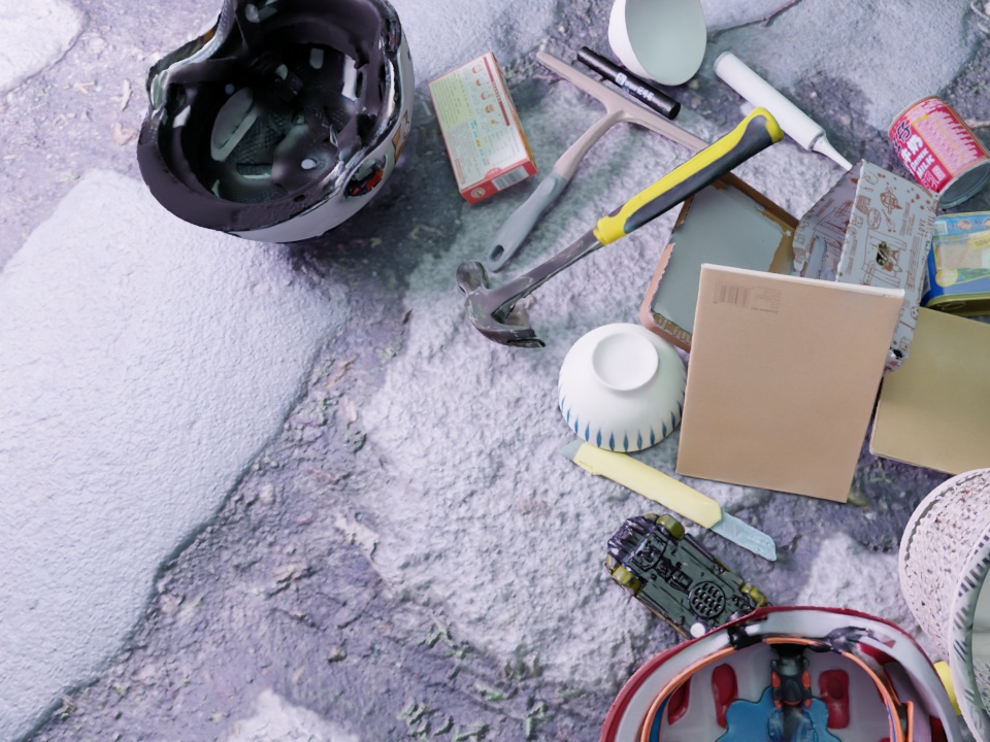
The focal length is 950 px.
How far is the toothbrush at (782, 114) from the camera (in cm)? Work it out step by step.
Edge pixels: (716, 58), (850, 169)
Physical span across the view ≈ 17.7 cm
Apparent span = √((850 - 716)² + (169 - 58)²) = 174 px
Distance = focal length × physical span / apparent span = 950 × 17.7 / 174 = 96.6 cm
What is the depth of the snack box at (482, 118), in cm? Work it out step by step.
Edge pixels: (457, 67), (501, 191)
Physical span across the view ≈ 13.2 cm
Apparent span = √((501 - 457)² + (191 - 67)²) = 132 px
Distance = focal length × physical span / apparent span = 950 × 13.2 / 132 = 95.0 cm
